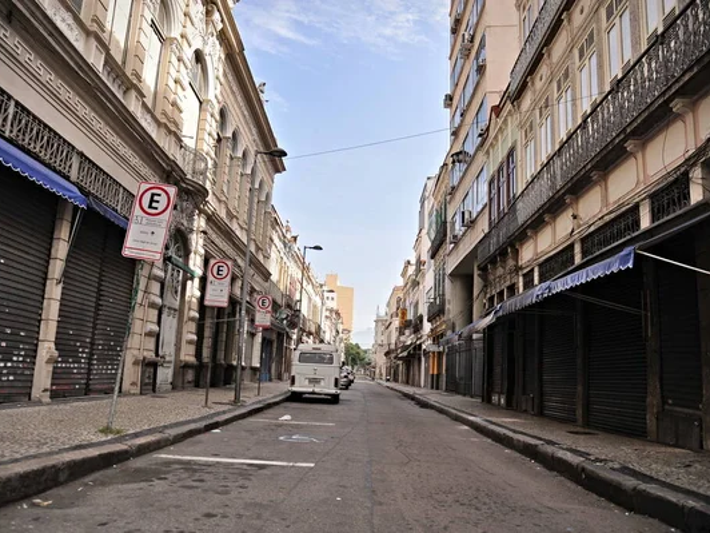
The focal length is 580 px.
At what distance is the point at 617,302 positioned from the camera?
450 inches

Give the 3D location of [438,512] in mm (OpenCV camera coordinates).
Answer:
(750, 2216, 5267)

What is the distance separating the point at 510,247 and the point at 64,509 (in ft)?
54.1

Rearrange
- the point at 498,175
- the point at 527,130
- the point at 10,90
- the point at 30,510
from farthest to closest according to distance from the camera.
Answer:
1. the point at 498,175
2. the point at 527,130
3. the point at 10,90
4. the point at 30,510

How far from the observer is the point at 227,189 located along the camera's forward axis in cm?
2405

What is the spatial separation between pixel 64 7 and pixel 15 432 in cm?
747

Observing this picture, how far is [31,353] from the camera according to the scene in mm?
10021

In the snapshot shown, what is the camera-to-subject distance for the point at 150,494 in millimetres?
5189

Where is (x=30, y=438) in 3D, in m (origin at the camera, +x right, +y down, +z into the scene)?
(-3.58, 1.90, 6.30)

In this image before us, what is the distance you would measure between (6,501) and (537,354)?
14.1 meters

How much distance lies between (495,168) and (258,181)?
45.3 ft

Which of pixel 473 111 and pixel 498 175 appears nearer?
pixel 498 175

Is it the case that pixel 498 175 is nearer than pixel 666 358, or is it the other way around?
pixel 666 358

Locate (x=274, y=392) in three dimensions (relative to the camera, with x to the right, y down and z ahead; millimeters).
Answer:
(-3282, 5092, 23489)

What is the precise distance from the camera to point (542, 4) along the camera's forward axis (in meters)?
17.0

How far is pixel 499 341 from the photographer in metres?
20.5

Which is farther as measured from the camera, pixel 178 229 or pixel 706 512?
pixel 178 229

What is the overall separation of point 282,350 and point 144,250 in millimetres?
39652

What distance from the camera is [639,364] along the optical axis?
1056 cm

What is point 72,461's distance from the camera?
18.1ft

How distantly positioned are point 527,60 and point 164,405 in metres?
13.9

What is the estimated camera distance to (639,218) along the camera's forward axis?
10.1m

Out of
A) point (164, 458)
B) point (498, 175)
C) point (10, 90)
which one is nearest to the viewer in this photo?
point (164, 458)
